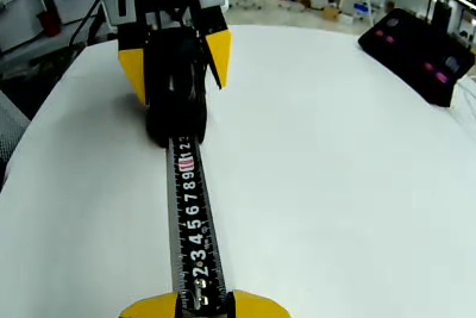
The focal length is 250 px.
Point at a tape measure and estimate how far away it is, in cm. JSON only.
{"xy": [198, 276], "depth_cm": 12.4}
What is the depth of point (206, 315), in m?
0.113
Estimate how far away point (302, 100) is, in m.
0.258
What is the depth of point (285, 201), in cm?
17.1
